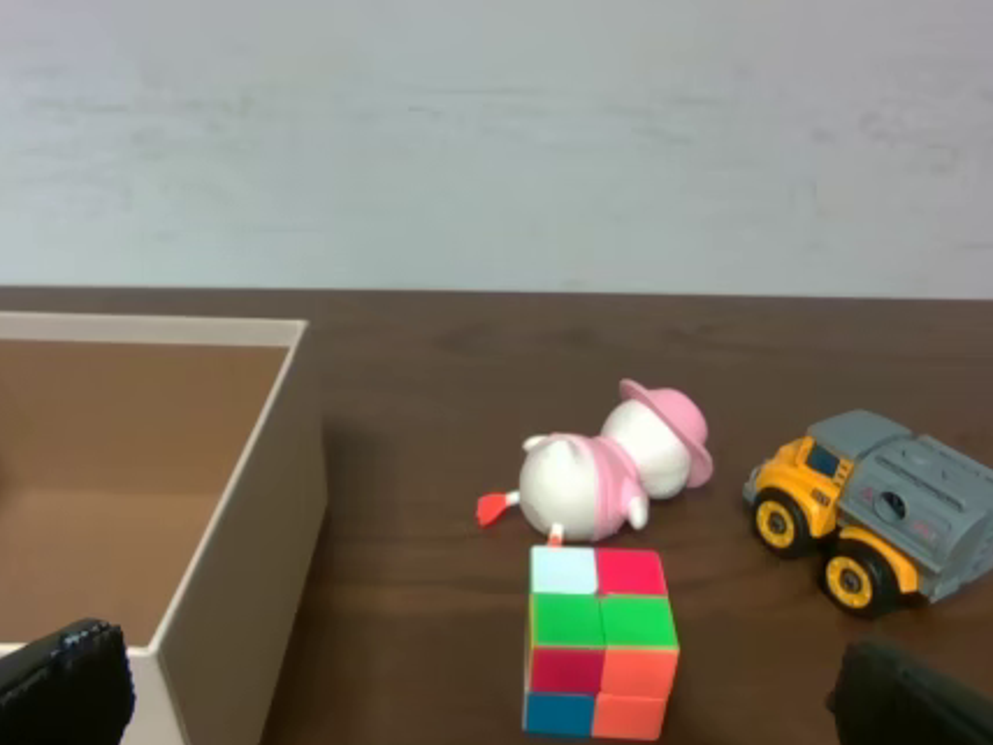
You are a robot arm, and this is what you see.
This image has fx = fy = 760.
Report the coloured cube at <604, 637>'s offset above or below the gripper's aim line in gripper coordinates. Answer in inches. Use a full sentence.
The up/down offset of the coloured cube at <604, 637> from the tool axis, in the tool frame, is 4.1 inches down.
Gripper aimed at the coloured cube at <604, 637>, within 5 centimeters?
No
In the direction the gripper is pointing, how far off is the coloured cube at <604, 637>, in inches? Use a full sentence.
Along where the gripper points, the separation between its tips and the coloured cube at <604, 637> is 5.1 inches.
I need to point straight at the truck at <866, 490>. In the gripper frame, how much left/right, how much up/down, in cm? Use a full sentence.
To line the gripper up with the truck at <866, 490> in its own frame, it should move 16.4 centimeters right and 9.0 centimeters down.
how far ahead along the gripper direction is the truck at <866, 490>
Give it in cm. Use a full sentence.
Measured along the approach axis, the fingertips are short of the truck at <866, 490> by 20.4 centimeters.
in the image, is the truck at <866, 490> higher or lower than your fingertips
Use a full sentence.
In the image, the truck at <866, 490> appears higher than the fingertips.
